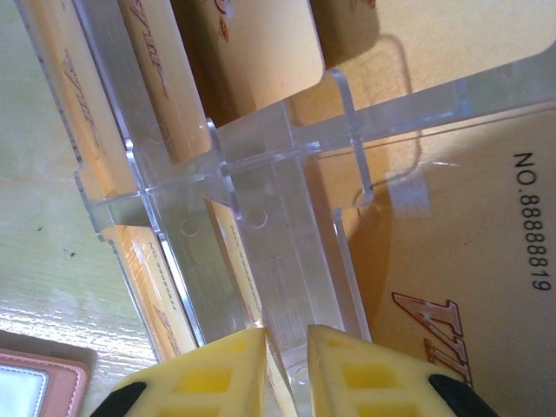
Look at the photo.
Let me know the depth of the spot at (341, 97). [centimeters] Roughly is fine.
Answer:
The range from the camera to the spot at (341, 97) is 8 cm.
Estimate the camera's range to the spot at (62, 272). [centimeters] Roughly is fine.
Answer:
The camera is separated from the spot at (62, 272) by 15 cm.
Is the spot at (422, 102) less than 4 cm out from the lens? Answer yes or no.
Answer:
No
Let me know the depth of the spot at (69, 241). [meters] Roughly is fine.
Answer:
The estimated depth of the spot at (69, 241) from the camera is 0.15 m.
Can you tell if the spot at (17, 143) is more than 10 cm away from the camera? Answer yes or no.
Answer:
Yes
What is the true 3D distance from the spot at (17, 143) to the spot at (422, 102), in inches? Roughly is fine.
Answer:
The Euclidean distance from the spot at (17, 143) to the spot at (422, 102) measures 6 in.
